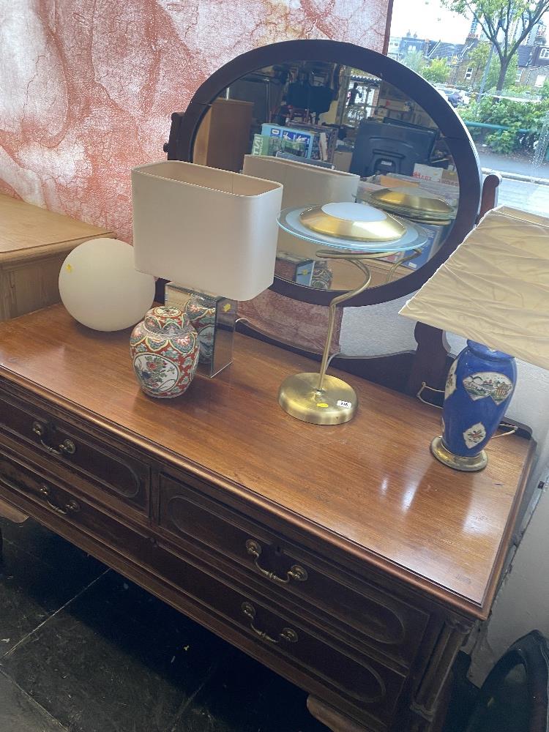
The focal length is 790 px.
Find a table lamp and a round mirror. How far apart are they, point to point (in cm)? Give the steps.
Table lamp: at (357, 249), depth: about 144.2 cm
Round mirror: at (341, 157), depth: about 160.3 cm
Difference in the image plane: about 21.3 cm
Depth difference = 160.3 - 144.2 = 16.1 cm
Total distance = sqrt(difference in the image plane^2 + depth difference^2) = sqrt(21.3^2 + 16.1^2) = 26.7 cm
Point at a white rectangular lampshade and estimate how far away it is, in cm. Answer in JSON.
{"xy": [205, 228], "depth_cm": 148.3}
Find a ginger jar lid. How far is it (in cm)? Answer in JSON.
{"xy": [167, 320], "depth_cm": 158.8}
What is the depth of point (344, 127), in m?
1.582
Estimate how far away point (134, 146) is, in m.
1.939
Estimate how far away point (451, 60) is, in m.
1.512
